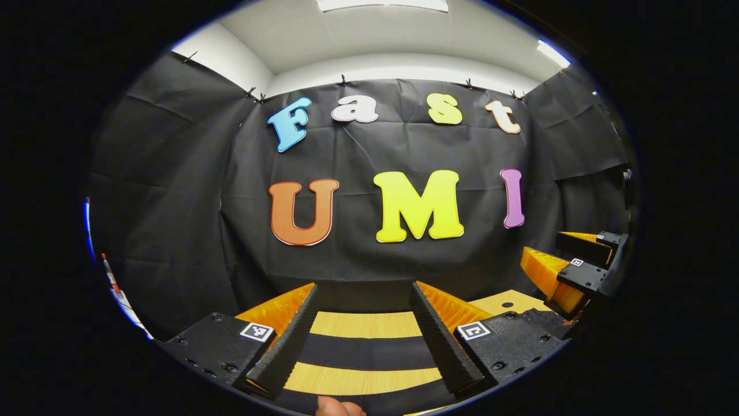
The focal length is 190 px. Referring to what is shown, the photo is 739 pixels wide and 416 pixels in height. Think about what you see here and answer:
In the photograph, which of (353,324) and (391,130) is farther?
(391,130)

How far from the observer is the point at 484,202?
67.7 centimetres

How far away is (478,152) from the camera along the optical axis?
2.302 ft

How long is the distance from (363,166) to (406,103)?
433 millimetres

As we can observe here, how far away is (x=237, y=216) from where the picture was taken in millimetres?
689

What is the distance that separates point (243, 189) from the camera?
0.711 metres

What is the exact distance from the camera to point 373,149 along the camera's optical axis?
709 millimetres

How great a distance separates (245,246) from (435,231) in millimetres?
815

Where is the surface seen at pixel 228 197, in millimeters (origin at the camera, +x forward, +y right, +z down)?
(690, -658, -71)

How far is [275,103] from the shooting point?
79.0cm

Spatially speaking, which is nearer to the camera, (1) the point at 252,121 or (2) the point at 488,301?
(2) the point at 488,301

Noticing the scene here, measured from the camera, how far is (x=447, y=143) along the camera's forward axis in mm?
713

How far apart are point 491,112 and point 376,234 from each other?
0.960m

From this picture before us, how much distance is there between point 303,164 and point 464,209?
2.311ft

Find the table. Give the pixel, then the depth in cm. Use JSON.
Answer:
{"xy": [364, 325], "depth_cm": 56.0}

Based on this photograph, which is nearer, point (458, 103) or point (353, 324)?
point (353, 324)

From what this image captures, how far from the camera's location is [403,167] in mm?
702

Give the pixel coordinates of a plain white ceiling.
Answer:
(381, 35)

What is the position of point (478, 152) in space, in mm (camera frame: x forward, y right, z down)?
(703, 503, -304)

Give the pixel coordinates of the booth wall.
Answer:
(173, 191)
